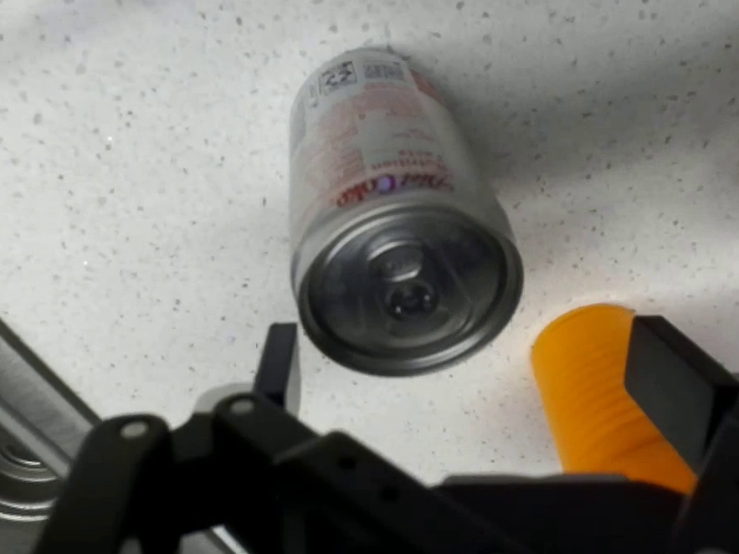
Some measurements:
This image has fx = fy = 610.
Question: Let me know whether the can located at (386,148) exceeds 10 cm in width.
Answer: nope

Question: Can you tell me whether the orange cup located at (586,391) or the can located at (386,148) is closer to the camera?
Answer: the can

